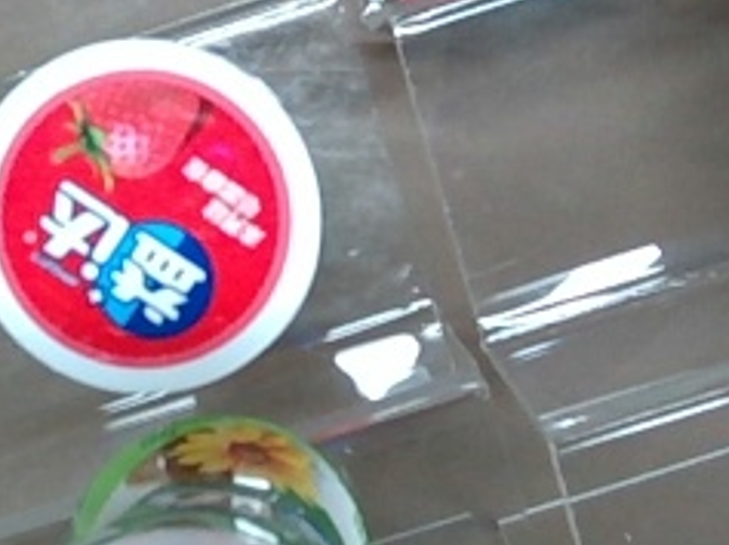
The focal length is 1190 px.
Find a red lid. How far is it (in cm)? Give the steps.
Location: (143, 210)
Edges: (119, 393), (163, 41)
Span in the image = sqrt((163 - 119)^2 + (393 - 41)^2) = 355 px
Physical span: about 5.4 cm
Distance from the camera = focal length * physical span / span in the image = 1190 * 5.4 / 355 = 18.1 cm
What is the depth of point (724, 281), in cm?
35.1
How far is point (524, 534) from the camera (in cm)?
36.1
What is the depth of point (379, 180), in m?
0.347
